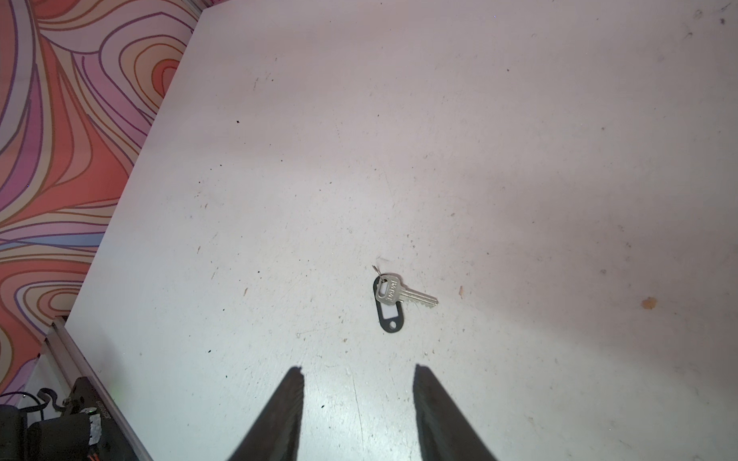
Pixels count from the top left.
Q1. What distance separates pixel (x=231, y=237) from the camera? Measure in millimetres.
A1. Somewhere near 359 mm.

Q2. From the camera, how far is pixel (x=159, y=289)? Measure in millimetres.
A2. It's 396 mm away.

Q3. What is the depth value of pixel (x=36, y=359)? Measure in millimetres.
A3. Depth: 505 mm.

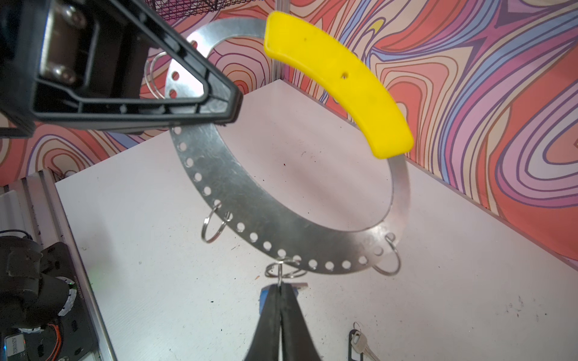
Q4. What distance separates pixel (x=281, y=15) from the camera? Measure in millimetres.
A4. Somewhere near 87 mm.

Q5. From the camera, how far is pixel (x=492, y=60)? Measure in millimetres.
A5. It's 398 mm away.

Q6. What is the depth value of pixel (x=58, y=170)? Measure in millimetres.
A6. Depth: 490 mm.

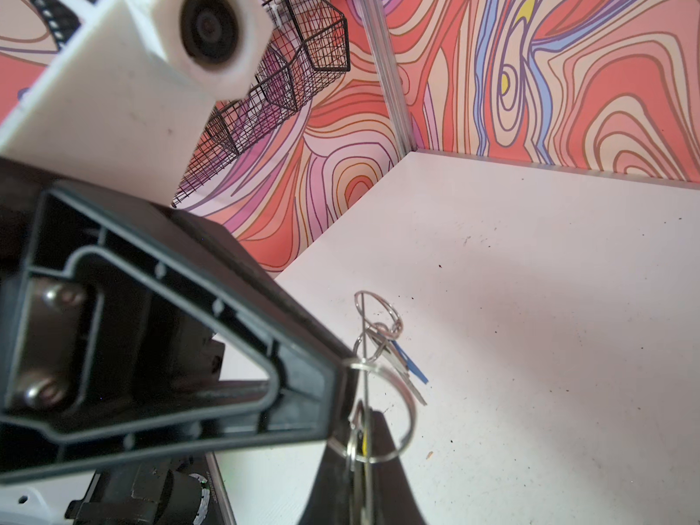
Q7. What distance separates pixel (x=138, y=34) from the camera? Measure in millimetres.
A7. Somewhere near 81 mm.

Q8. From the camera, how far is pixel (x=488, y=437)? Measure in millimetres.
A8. It's 315 mm away.

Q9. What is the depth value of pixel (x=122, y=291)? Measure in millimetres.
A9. Depth: 76 mm.

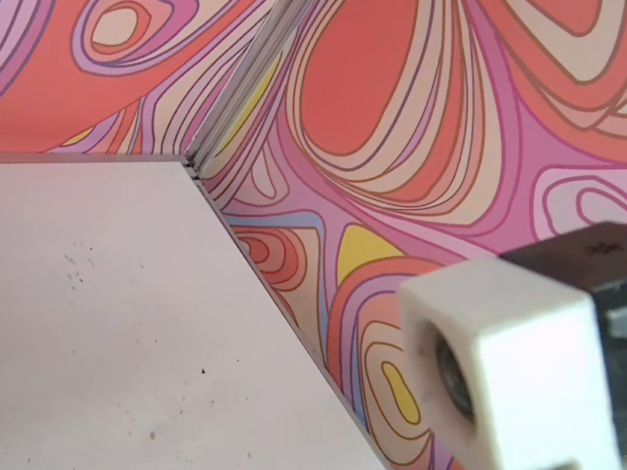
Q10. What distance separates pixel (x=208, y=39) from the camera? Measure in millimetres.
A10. Somewhere near 766 mm.

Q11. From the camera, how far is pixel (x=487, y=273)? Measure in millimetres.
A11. It's 107 mm away.

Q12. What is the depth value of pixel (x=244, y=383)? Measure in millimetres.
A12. Depth: 640 mm.

